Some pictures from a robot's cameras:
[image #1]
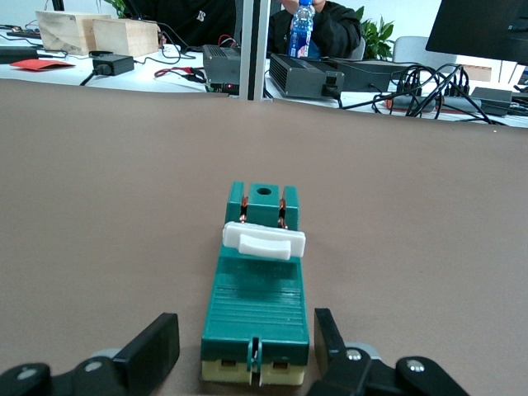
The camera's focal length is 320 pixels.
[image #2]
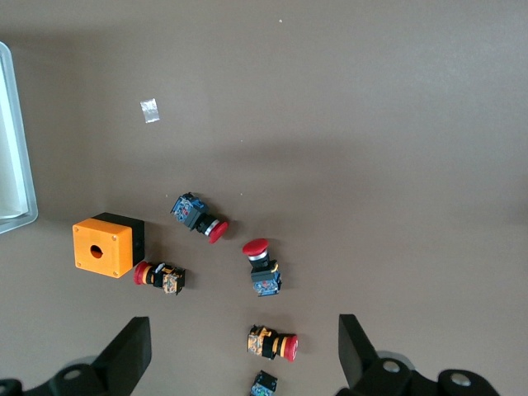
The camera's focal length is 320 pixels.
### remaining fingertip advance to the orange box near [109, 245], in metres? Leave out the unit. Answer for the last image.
0.296

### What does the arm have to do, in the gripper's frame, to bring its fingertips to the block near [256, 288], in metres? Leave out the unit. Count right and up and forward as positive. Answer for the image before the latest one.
0.006, 0.025, -0.019

